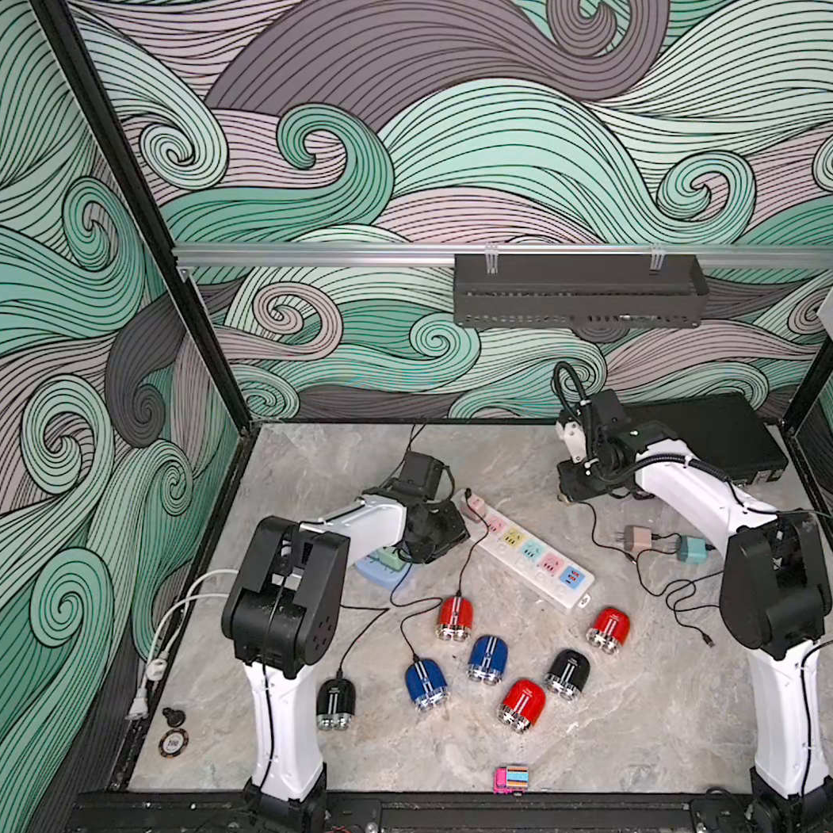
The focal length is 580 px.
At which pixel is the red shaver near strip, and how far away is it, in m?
(456, 614), 0.919 m
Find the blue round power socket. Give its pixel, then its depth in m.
(376, 573), 0.972 m
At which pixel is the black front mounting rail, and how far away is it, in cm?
(552, 829), 76.2 cm
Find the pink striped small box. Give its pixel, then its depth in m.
(506, 779), 0.764 m
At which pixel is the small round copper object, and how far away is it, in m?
(173, 743), 0.821 m
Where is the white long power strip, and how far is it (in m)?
(521, 557), 0.990 m
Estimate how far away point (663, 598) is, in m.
0.970
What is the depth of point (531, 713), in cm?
84.8
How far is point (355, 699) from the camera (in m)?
0.856
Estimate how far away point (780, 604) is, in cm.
56.4
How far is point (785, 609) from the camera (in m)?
0.571
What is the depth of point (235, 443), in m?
1.266
